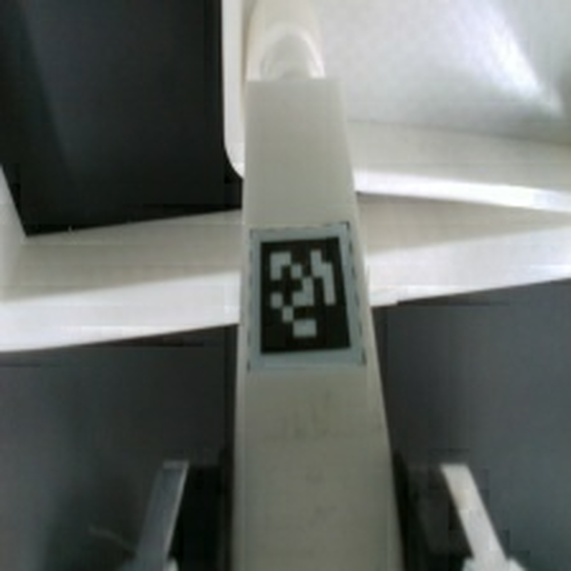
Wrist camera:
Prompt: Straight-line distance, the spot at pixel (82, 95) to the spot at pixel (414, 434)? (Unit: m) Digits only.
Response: 0.251

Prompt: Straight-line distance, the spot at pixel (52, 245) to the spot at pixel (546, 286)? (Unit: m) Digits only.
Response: 0.294

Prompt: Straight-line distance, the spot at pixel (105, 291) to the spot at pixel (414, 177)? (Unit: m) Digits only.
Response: 0.159

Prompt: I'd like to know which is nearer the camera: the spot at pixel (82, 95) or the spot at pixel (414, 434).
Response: spot at pixel (82, 95)

